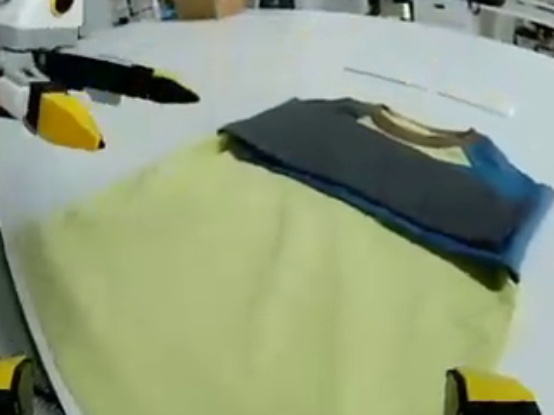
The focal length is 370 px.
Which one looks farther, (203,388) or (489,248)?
(489,248)

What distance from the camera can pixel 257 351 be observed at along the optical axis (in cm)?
19.3

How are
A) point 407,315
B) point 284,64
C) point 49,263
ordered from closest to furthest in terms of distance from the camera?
point 407,315, point 49,263, point 284,64

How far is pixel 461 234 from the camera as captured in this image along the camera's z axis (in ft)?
0.796

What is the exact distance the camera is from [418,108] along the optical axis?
0.450 metres

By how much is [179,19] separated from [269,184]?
129.3cm

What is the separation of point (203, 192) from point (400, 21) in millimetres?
959

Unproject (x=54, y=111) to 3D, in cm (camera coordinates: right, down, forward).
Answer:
(-12.8, -5.6, 18.0)

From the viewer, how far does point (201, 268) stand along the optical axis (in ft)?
0.804

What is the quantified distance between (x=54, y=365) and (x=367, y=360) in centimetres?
19.1

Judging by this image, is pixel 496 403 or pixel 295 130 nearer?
pixel 496 403

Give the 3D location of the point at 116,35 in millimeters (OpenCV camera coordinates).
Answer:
(-643, -713, 1286)

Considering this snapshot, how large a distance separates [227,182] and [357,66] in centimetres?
40.8

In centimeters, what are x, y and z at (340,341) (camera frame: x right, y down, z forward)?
(3.6, 7.4, 19.3)

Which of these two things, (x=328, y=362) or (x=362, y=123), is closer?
(x=328, y=362)

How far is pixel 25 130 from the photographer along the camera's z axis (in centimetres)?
52.7

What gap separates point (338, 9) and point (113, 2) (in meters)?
3.911

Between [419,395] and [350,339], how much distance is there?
0.168 feet

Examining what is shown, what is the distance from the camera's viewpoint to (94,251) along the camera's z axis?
266mm

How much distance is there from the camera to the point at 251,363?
18.7 centimetres

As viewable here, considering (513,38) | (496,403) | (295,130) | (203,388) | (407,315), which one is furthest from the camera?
(513,38)

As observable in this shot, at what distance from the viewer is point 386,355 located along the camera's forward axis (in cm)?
18.2

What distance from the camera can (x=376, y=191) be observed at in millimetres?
292
